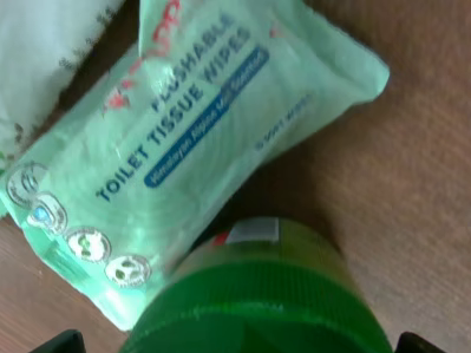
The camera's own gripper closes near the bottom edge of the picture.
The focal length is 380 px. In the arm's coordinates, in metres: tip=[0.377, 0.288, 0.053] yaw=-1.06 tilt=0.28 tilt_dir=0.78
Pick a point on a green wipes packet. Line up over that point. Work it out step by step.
Green wipes packet: at (242, 72)
Where the gripper would land: (236, 351)
Offset right in the image ≈ 0.000 m
Offset up in the image ≈ 0.070 m
Image right, in the arm's axes = (cos(yaw), sin(yaw)) = (cos(-1.06), sin(-1.06)) = (0.489, -0.872)
Image up, in the arm's axes = (-sin(yaw), cos(yaw)) = (0.872, 0.489)
Move = offset right × image right + offset up × image up = 0.000 × (0.489, -0.872) + 0.070 × (0.872, 0.489) = (0.061, 0.034) m
Goal = tip + move = (0.377, 0.288) + (0.061, 0.034) = (0.438, 0.322) m
Length of the move = √(0.061² + 0.034²) = 0.070 m
Lined up before the move (within 0.02 m)? 0.070 ≥ 0.02, so no
